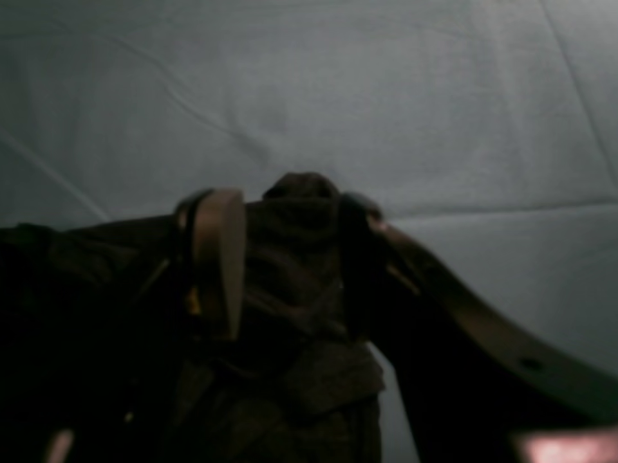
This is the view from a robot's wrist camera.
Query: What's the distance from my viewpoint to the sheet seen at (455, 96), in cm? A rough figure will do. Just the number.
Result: 33
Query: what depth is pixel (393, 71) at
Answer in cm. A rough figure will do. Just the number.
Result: 34
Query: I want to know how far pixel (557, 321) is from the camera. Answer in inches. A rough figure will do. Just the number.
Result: 10
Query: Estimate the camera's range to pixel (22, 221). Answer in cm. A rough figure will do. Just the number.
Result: 30
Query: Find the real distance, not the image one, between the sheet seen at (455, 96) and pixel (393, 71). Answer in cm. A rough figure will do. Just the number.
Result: 6
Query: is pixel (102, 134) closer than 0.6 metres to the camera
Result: yes
